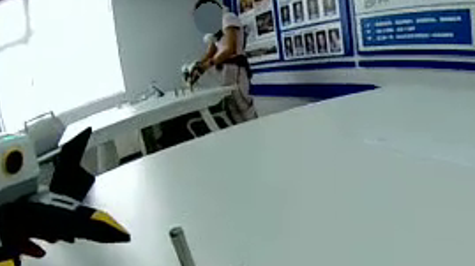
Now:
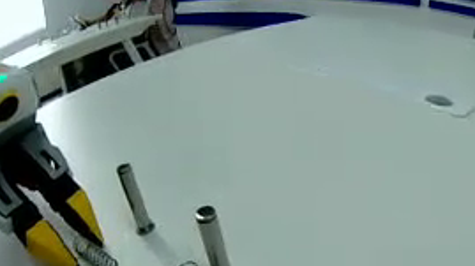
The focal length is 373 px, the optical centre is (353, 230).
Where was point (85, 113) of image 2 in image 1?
[153, 178]
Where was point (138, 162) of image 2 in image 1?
[191, 227]
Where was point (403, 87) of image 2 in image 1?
[461, 154]
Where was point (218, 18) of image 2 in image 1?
[291, 89]
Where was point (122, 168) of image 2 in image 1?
[174, 231]
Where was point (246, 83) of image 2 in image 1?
[309, 154]
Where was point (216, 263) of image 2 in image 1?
out of view
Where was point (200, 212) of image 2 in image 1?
out of view
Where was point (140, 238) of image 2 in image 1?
out of view
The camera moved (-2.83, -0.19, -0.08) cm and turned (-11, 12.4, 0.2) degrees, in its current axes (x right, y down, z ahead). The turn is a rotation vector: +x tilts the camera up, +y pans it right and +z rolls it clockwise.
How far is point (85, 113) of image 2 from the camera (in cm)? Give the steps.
Match in image 1: (153, 178)
Lens distortion: too large to triangulate
Depth by eye ≈ 47.7 cm
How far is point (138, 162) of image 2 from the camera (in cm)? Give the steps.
Match in image 1: (191, 227)
Lens distortion: too large to triangulate
Depth by eye ≈ 34.3 cm
